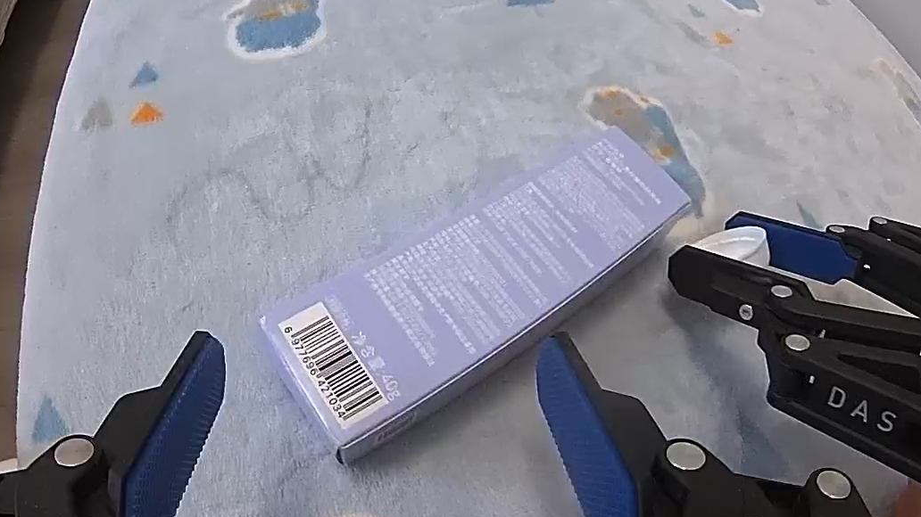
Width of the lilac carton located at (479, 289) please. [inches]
1.7 in

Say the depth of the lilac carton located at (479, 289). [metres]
0.156 m

